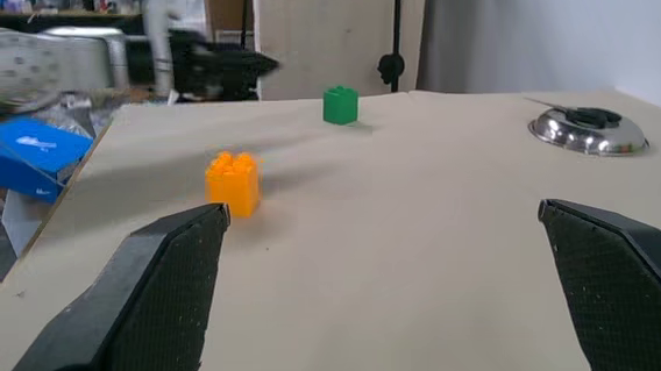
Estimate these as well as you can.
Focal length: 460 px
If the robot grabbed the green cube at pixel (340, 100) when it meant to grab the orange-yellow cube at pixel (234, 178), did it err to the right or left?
right
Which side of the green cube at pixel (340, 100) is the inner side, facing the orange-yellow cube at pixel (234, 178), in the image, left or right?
left
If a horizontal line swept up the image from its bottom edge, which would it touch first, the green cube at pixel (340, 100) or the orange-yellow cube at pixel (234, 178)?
the orange-yellow cube
